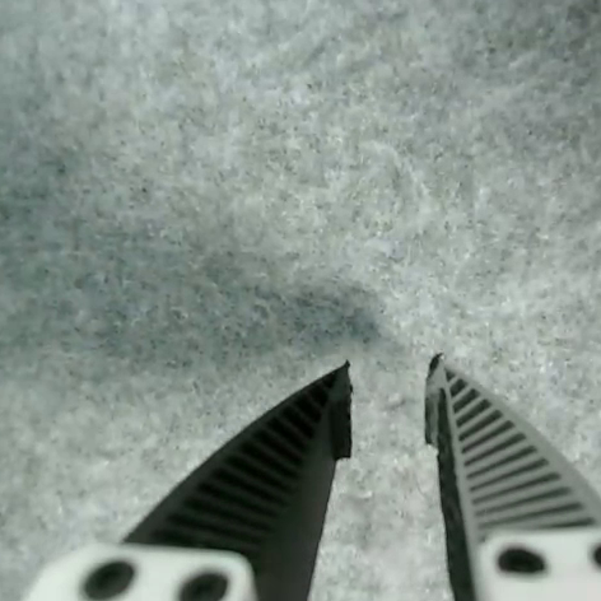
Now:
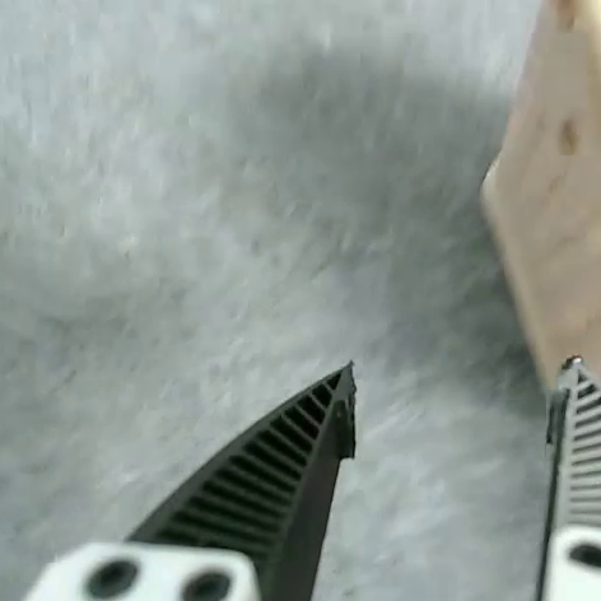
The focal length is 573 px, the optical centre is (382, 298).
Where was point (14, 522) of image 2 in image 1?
out of view
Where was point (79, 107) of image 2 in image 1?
out of view
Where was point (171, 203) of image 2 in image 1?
out of view
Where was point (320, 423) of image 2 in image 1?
on the gripper
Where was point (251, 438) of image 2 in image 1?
on the gripper
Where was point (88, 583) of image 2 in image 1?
on the gripper
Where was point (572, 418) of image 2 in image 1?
on the gripper
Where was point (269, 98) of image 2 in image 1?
out of view
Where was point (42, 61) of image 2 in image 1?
out of view
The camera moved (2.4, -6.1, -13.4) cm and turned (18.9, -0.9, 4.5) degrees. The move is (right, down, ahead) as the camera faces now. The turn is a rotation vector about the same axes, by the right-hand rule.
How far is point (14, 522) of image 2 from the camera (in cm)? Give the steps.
Same point in image 1: out of view, so can't triangulate
Depth ≈ 28.0 cm
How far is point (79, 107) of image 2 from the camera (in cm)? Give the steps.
Same point in image 1: out of view, so can't triangulate
Depth ≈ 30.1 cm
